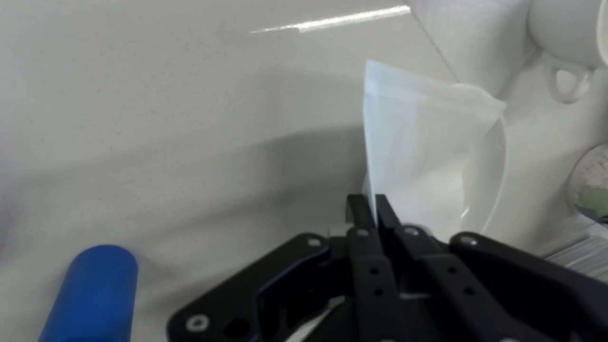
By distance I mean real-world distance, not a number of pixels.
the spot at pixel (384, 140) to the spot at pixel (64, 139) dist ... 5.6 inches
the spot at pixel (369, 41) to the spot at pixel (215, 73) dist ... 3.1 inches
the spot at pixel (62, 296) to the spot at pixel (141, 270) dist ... 1.6 inches
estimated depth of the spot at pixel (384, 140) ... 6.9 inches
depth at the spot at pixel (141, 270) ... 7.0 inches
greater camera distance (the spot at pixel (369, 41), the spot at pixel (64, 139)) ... the spot at pixel (369, 41)
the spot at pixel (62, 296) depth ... 5.5 inches
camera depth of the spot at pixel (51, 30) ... 5.2 inches
